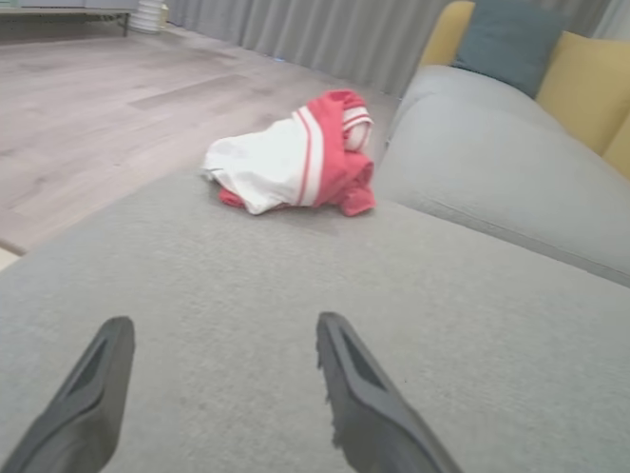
- Compared with the spot at (175, 329), is the spot at (150, 197) closer to the camera?
- no
- Quick one: depth of the spot at (53, 248) in centimetres?
- 30.3 cm from the camera.
- What is the Euclidean distance between the spot at (150, 197) and the spot at (506, 329) in centimetres?
- The distance is about 29.9 cm.
- Which has the larger distance to the camera, the spot at (206, 397) or the spot at (506, 329)?
- That's the spot at (506, 329).
- Could you estimate how far the spot at (37, 58) is from the camera in centimetres?
- I'd estimate 194.4 cm.
- how far away is the spot at (75, 454) from the camera in this shot
(Unit: centimetres)
- It's about 6.2 cm away.
- What is the true 3D distance from the spot at (37, 58) to the spot at (175, 329) in centimetres?
- Straight line: 221.1 cm.
